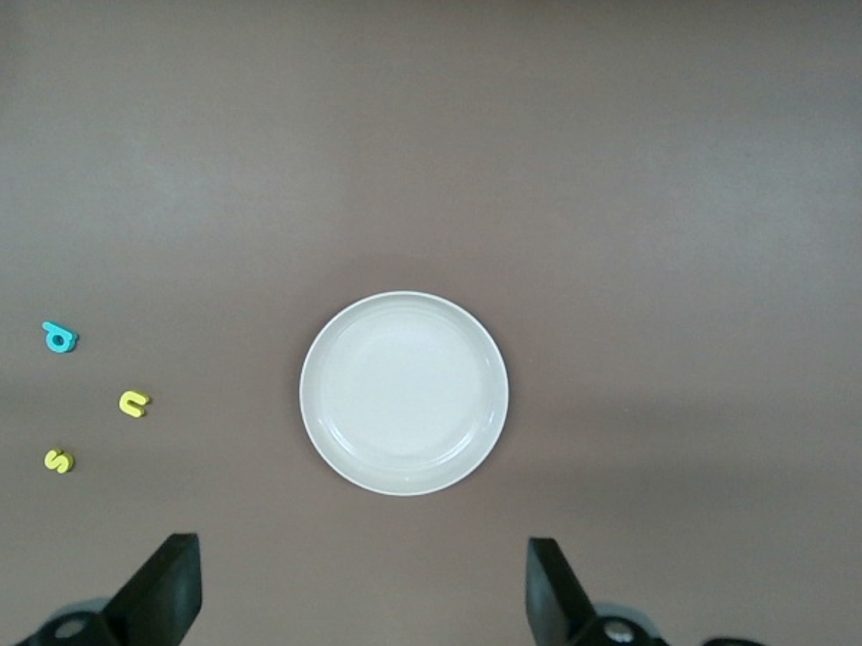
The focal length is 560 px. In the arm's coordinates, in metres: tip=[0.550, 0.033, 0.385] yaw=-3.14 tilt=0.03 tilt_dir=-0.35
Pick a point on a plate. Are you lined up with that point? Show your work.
Plate: at (403, 384)
Spot straight below the gripper: (401, 367)
Offset right in the picture ≈ 0.002 m
Offset up in the picture ≈ -0.017 m
Picture right, in the arm's axes = (cos(yaw), sin(yaw)) = (cos(-3.14), sin(-3.14)) = (-1.000, -0.002)
Picture up, in the arm's axes = (-sin(yaw), cos(yaw)) = (0.002, -1.000)
Move = offset right × picture right + offset up × picture up = 0.002 × (-1.000, -0.002) + (-0.017) × (0.002, -1.000) = (-0.002, 0.017) m
Target = tip + move = (0.550, 0.033) + (-0.002, 0.017) = (0.548, 0.050) m
Distance to move = √((-0.002)² + 0.017²) = 0.017 m
Lined up (within 0.02 m)? 0.017 < 0.02, so yes
